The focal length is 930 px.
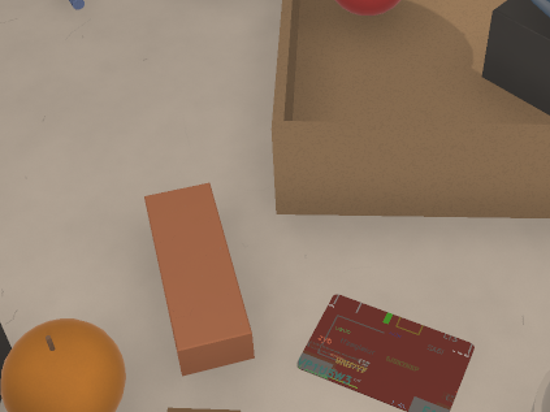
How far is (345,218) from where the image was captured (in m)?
0.58

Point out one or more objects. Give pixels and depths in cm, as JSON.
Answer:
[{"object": "block", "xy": [537, 56], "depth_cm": 60.8}, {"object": "card", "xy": [388, 358], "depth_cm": 51.4}]

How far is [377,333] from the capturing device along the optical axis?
0.53 m

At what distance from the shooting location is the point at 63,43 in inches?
27.79

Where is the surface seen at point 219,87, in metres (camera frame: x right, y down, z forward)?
(-0.040, -0.085, 0.667)

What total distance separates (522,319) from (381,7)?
269mm

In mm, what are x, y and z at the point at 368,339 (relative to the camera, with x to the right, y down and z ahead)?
(52, 75, 522)

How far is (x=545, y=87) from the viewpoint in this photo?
61.9cm

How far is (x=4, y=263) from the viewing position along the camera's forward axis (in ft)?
1.87

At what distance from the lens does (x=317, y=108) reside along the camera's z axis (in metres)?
0.64

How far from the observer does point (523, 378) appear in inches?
19.78

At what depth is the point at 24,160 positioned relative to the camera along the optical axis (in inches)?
24.65
